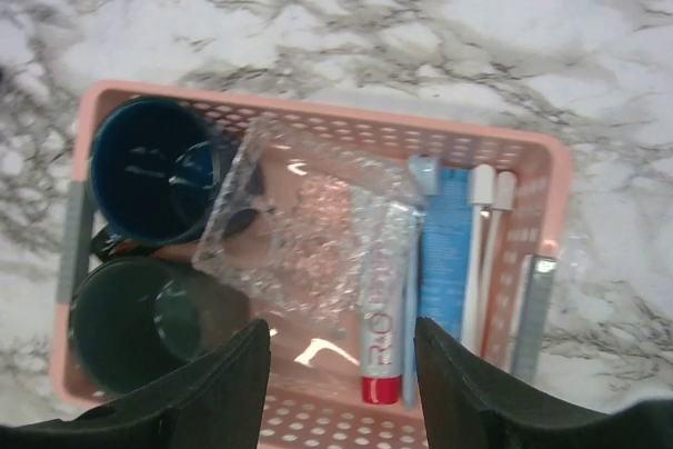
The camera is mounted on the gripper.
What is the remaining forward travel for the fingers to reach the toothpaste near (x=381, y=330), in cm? about 8 centimetres
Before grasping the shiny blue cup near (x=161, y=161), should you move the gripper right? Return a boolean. false
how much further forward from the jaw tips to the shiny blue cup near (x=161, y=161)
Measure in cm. about 18 centimetres
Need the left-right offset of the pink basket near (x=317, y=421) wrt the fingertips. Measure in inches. left by 1 inch
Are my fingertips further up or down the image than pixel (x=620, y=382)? up
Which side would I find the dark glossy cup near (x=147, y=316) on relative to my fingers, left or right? left
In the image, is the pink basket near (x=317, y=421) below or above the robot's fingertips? below
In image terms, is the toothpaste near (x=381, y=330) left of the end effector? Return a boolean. false
